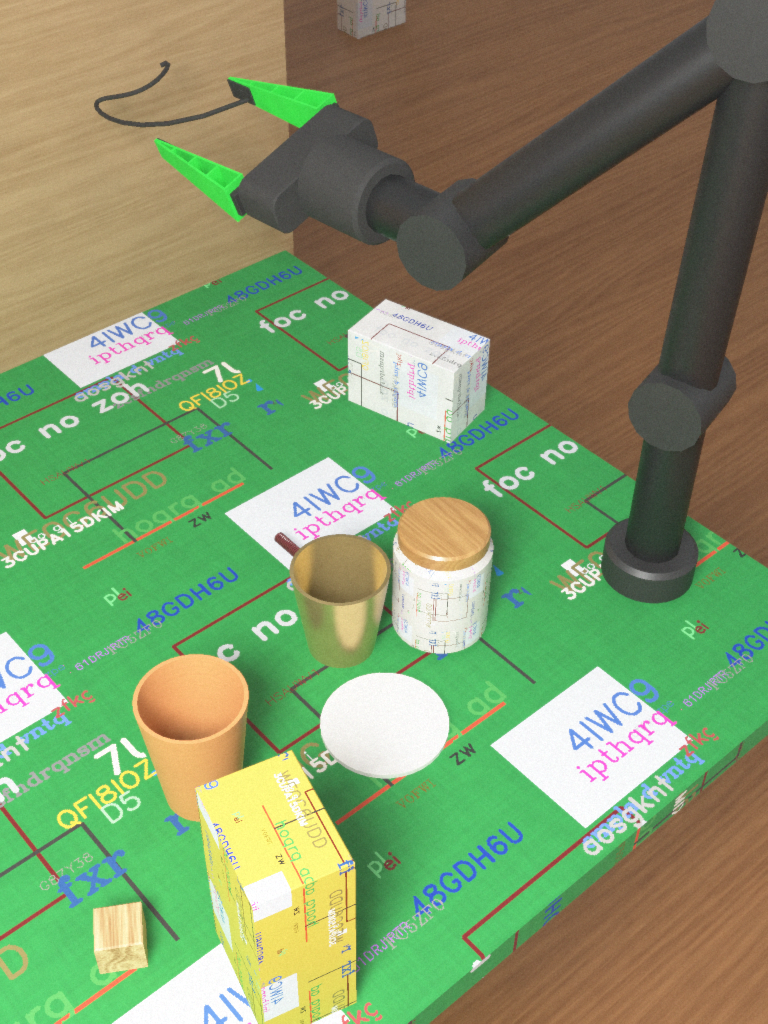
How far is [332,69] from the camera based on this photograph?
3.311 meters

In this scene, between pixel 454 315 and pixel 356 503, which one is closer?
pixel 356 503

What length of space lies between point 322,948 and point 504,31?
312.7 cm

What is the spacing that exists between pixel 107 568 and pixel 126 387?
25.5 cm

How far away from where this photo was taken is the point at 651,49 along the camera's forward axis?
341.8 centimetres

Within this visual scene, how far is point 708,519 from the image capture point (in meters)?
2.107

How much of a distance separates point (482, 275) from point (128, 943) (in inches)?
77.20

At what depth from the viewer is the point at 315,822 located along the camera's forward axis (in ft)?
2.488

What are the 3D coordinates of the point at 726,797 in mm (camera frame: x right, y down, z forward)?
(443, 370, 1717)

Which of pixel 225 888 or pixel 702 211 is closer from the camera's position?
pixel 225 888

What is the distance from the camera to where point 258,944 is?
74.7cm

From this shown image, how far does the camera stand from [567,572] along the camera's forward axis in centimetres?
113.7

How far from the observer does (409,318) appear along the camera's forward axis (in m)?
1.267

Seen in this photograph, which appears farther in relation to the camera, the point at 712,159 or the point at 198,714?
the point at 198,714

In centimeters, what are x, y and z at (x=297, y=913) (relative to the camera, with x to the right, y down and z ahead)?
(-4.9, 22.6, 74.5)

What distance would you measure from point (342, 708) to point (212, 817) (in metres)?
0.270

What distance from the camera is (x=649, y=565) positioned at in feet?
3.592
